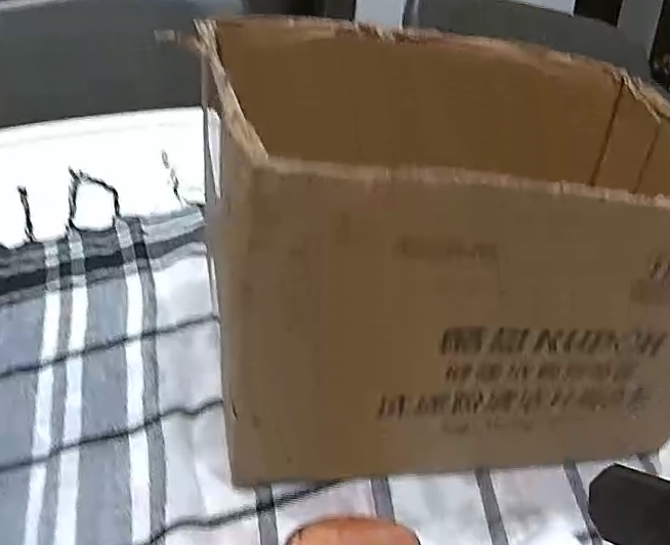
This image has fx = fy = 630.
Distance from the point at 450,115 to the point at 541,483?
1) 10.1 centimetres
2) 18.3 centimetres
3) 33.3 centimetres
Answer: 2
Does the camera see the point at 257,13 at a greater distance than the point at 347,151?
1) No
2) Yes
Answer: 2
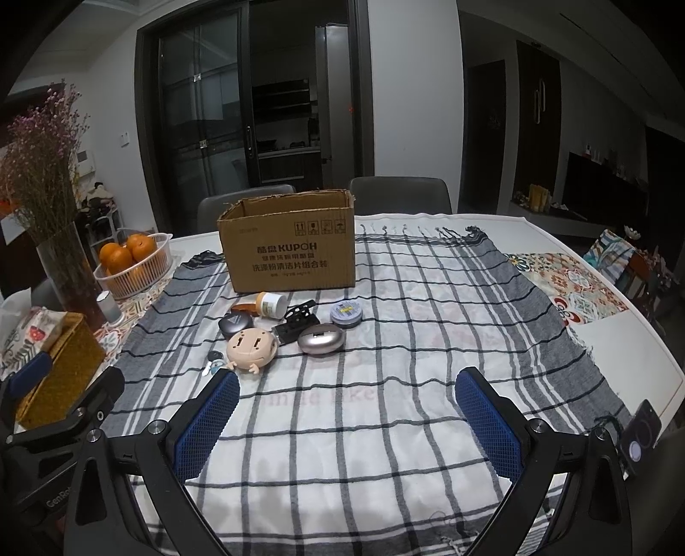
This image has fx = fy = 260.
Distance from the point at 475,99 to the point at 191,244?
1) 183.6 centimetres
2) 347.7 centimetres
3) 658.3 centimetres
Answer: 2
Does the camera see the point at 191,244 at a greater distance than the point at 528,416?
1) Yes
2) No
Answer: 1
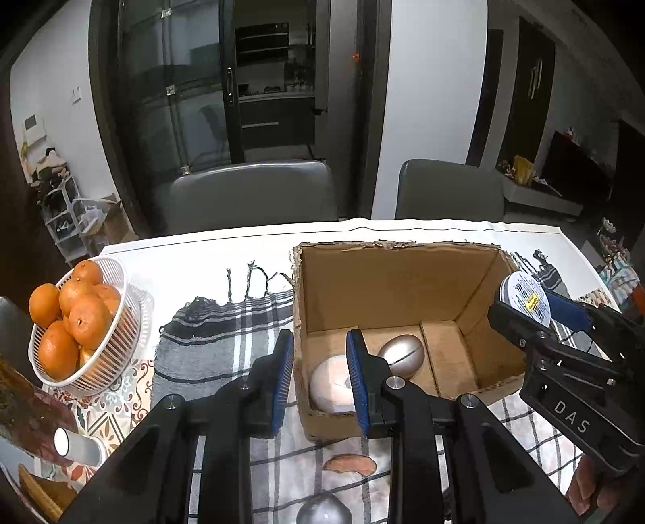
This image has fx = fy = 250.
Distance from the point at 512,142 to the point at 447,288?
1) 456.5 centimetres
2) 281.6 centimetres
Answer: 2
Does the camera see the point at 512,142 at a greater distance than the point at 181,391?
1) No
2) Yes
Answer: 2
